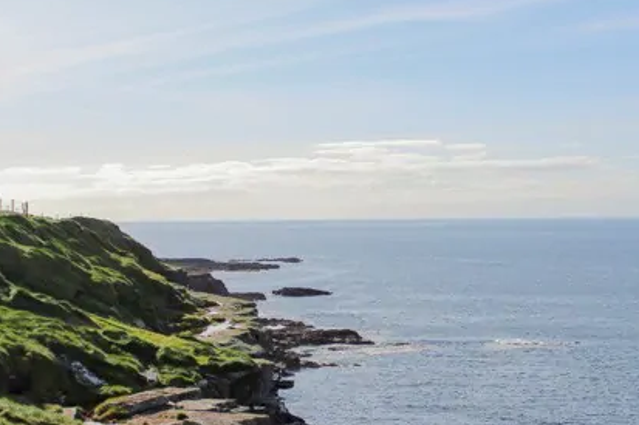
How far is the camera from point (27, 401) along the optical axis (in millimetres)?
58747

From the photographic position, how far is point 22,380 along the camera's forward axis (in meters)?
61.3

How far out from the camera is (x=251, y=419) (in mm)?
58701

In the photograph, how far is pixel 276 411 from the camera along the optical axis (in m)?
74.2

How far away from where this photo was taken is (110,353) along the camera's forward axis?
252ft

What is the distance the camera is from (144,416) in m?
58.5

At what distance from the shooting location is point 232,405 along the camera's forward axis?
64.7 meters
